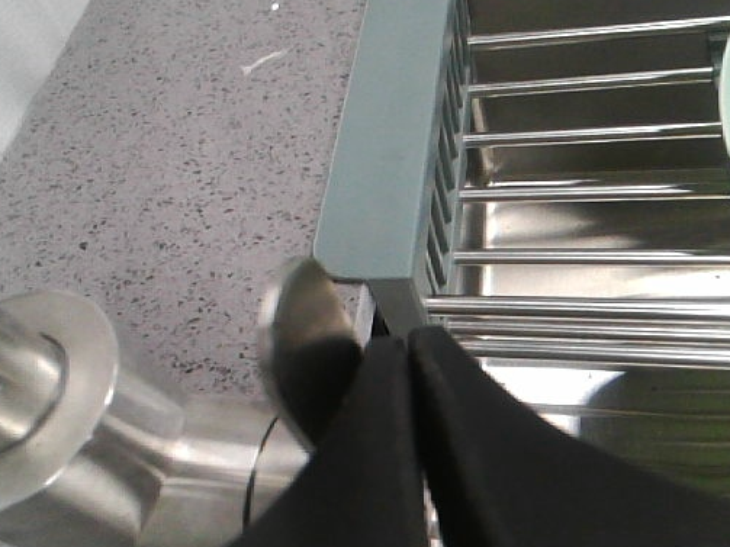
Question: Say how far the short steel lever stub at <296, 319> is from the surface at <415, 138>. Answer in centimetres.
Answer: 14.8

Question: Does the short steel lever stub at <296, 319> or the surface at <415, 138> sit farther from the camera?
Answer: surface at <415, 138>

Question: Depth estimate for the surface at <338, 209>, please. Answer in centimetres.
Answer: 23.8

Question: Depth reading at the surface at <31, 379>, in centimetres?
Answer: 12.4

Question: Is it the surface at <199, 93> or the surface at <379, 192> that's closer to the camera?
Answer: surface at <379, 192>

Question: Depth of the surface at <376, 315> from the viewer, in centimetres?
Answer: 24.0

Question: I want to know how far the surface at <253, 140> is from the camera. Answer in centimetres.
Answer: 29.0

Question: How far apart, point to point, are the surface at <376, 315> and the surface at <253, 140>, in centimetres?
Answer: 9.9

